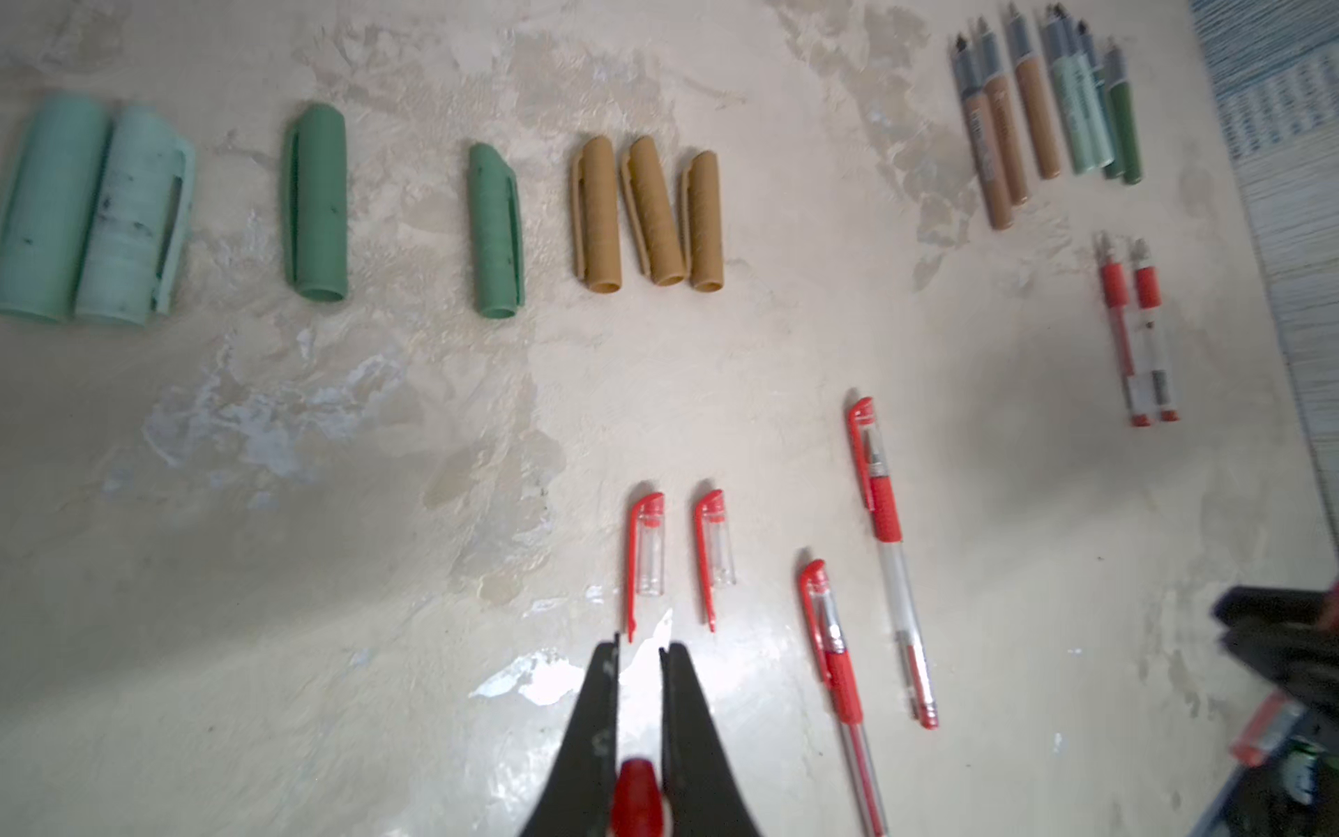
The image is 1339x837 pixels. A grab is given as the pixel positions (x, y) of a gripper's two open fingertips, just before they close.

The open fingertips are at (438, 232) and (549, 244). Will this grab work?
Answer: Yes

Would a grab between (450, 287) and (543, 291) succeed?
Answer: Yes

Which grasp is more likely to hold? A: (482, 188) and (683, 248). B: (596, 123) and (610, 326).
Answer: B

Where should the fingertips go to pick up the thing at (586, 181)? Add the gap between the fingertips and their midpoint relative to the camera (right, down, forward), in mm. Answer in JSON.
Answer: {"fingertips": [[577, 121], [619, 326]], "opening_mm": 82, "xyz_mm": [-19, -70, 193]}

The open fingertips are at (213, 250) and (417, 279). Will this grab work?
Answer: Yes

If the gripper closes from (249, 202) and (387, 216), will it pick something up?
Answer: Yes

